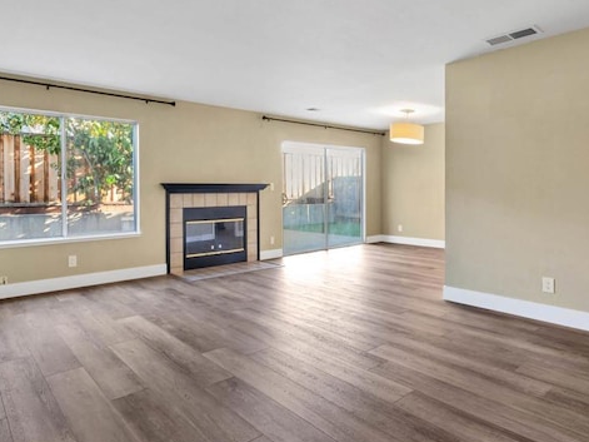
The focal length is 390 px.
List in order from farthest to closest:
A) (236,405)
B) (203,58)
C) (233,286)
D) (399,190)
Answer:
(399,190)
(233,286)
(203,58)
(236,405)

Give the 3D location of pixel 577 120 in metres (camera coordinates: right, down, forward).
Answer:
(2.37, -0.85, 3.54)

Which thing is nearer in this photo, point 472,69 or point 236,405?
point 236,405

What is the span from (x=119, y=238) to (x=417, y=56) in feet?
13.4

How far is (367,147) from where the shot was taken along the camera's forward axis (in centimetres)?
870

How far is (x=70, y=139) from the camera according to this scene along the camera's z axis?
4521 mm

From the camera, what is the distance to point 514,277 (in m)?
3.96

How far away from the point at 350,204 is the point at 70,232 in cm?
570

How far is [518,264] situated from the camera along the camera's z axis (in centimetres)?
393

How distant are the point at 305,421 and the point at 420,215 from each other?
23.1 ft

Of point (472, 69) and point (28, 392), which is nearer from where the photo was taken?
point (28, 392)

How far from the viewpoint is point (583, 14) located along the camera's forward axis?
3139mm

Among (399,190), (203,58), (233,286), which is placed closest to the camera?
(203,58)

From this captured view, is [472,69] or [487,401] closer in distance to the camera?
[487,401]

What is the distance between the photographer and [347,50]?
12.3ft

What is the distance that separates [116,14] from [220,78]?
1777 mm

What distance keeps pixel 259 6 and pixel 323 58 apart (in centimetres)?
131

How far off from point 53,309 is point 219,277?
6.87 ft

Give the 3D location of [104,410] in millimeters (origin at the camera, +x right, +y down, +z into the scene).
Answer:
(-1040, 1028, 2074)

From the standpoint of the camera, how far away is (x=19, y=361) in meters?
2.60

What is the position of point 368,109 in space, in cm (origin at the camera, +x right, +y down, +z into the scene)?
(119, -184, 652)

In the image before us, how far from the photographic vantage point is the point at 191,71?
4159 mm

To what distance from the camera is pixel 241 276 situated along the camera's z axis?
540 cm
